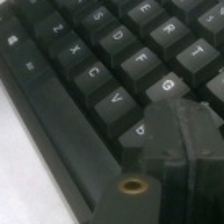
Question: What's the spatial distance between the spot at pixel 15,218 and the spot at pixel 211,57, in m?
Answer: 0.103m

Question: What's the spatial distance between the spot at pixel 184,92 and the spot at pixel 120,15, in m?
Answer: 0.059m

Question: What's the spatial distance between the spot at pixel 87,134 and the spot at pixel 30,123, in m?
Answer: 0.031m

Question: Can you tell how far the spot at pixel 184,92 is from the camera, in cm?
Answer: The spot at pixel 184,92 sits about 13.3cm away.

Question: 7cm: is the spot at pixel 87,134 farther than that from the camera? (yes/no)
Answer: yes

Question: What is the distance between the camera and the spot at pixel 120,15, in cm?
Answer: Estimated at 17.0cm.

